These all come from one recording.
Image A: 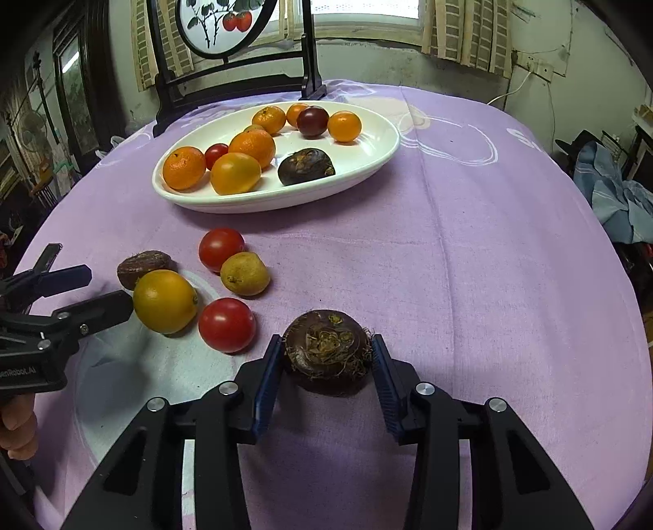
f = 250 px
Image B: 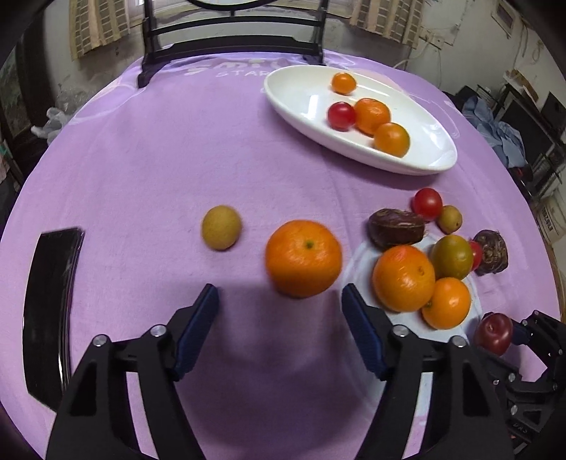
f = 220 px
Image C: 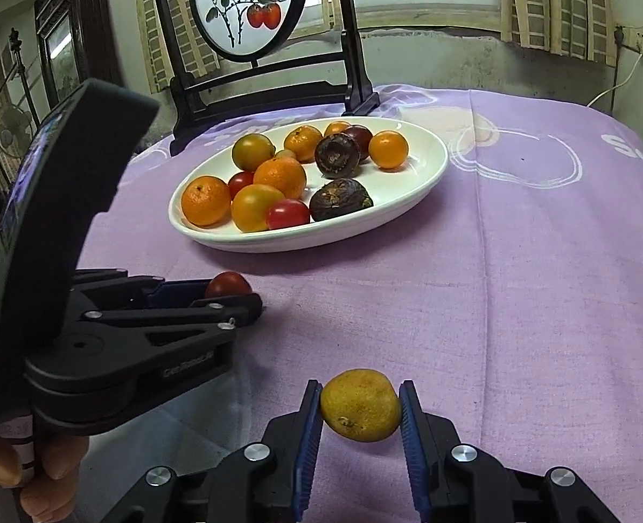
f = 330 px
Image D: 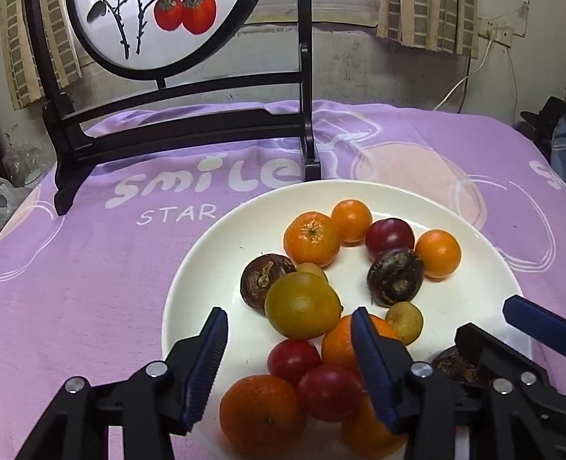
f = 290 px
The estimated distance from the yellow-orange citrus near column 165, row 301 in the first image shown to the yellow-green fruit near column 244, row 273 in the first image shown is 4.8 centimetres.
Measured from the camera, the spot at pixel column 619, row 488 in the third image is 7.0 centimetres away.
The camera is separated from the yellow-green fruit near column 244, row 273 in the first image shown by 13.3 centimetres.
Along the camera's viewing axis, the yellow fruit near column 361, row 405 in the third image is 9.8 centimetres out.
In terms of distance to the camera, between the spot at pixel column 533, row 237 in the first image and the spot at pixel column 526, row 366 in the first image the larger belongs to the spot at pixel column 533, row 237 in the first image.
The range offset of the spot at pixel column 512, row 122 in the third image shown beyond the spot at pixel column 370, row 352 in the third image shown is 19.1 centimetres.
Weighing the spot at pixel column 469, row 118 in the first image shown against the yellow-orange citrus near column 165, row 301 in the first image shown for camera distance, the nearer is the yellow-orange citrus near column 165, row 301 in the first image shown.
